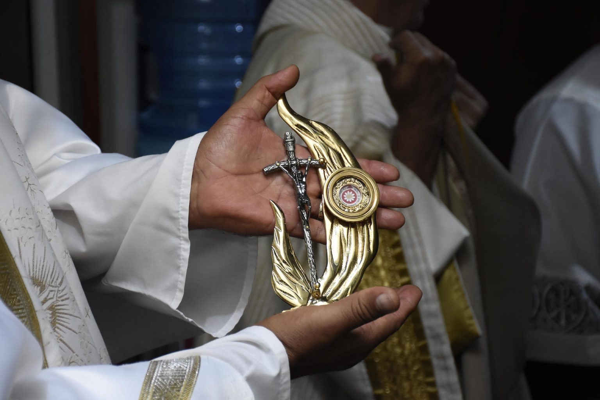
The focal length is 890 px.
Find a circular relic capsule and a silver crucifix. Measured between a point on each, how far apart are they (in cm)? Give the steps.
Circular relic capsule: pixel (351, 194), depth ≈ 78.5 cm
Silver crucifix: pixel (300, 193), depth ≈ 78.6 cm
Difference across the image ≈ 4.5 cm
Depth difference = 78.6 - 78.5 = 0.1 cm
Total distance = √(difference across the image² + depth difference²) = √(4.5² + 0.1²) = 4.5 cm
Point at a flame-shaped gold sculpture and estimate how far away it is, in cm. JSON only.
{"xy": [336, 217], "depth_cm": 78.9}
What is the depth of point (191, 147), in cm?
78.1
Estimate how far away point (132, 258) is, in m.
0.785
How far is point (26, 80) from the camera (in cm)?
115.4
